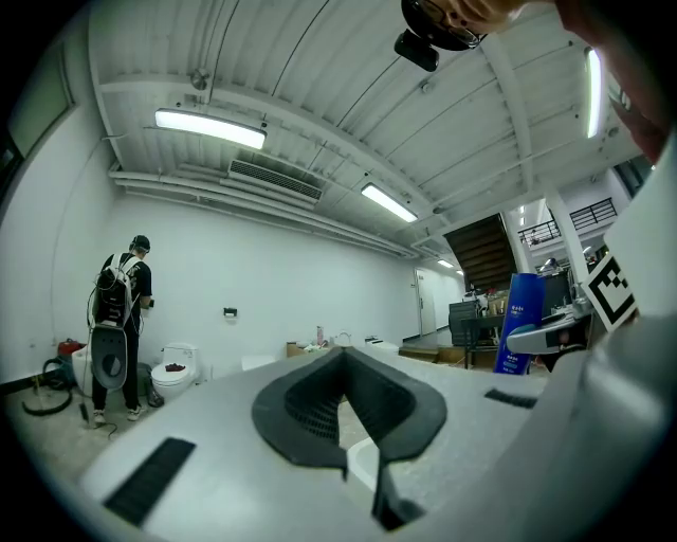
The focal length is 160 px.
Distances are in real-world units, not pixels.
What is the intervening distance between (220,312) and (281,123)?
94.16 inches

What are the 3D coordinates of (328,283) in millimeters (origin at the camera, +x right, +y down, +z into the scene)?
(-190, 300, 2854)

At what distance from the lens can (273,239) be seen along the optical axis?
2.473 meters

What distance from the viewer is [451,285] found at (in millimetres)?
6304

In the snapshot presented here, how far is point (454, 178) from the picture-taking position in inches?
77.75

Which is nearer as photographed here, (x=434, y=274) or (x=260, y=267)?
(x=260, y=267)

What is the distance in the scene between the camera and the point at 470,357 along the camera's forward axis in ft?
7.009

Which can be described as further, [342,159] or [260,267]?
[260,267]

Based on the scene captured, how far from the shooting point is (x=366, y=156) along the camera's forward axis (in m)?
1.571

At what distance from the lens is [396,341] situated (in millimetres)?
3477

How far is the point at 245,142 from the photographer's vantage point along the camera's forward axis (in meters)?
1.194

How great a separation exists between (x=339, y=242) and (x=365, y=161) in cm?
178.4

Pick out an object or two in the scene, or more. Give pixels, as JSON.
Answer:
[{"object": "blue bottle", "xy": [520, 323]}]

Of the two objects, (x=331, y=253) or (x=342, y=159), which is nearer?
(x=342, y=159)

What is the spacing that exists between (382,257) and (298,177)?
8.853 ft

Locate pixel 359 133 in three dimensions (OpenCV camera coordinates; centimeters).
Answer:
(22.5, -148.5, 147.8)

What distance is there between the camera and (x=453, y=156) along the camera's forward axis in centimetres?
160.6

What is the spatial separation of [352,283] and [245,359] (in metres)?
2.241
